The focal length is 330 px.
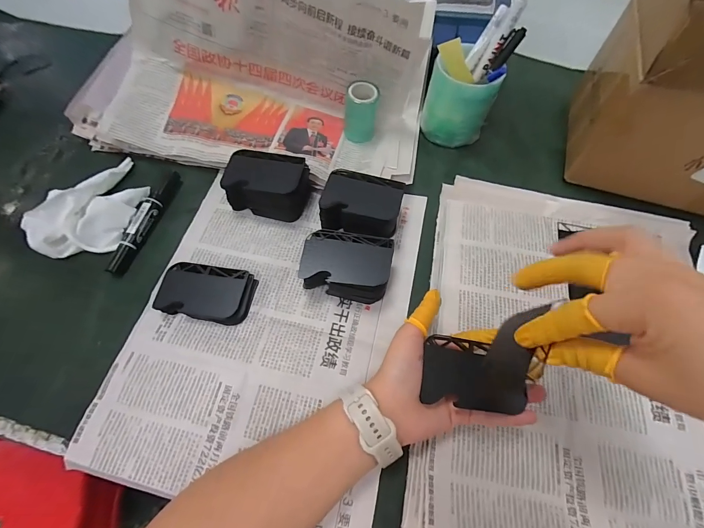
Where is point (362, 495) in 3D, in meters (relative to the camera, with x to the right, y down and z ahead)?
(0.009, 0.195, 0.278)

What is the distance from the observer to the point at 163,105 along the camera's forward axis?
0.432 metres

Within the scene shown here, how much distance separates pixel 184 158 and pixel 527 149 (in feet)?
1.485

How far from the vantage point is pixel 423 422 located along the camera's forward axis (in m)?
0.260

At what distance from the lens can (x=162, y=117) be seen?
429 millimetres

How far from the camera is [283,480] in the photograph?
0.753 ft

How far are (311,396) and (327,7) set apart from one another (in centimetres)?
40.4

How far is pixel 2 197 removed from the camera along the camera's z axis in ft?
1.323

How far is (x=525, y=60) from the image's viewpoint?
0.542m

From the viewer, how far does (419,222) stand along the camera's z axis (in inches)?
15.76

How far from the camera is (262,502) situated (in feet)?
0.730

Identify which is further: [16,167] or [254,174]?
[16,167]

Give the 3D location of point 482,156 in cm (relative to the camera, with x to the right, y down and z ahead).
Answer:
(17.8, -14.6, 45.0)

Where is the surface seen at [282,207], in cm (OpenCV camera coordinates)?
(-8.0, -6.5, 37.8)

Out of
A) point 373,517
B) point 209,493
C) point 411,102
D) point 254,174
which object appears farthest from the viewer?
point 411,102

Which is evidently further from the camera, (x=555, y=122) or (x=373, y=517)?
(x=555, y=122)

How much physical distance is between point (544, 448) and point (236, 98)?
0.529 m

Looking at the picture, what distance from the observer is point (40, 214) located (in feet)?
1.191

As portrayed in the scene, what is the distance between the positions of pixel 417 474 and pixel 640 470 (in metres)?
0.191

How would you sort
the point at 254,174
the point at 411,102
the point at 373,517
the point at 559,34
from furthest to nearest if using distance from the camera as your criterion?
the point at 559,34
the point at 411,102
the point at 254,174
the point at 373,517

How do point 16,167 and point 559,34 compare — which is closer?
point 16,167

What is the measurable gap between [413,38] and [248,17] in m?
0.193

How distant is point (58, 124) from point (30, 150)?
5.0 centimetres
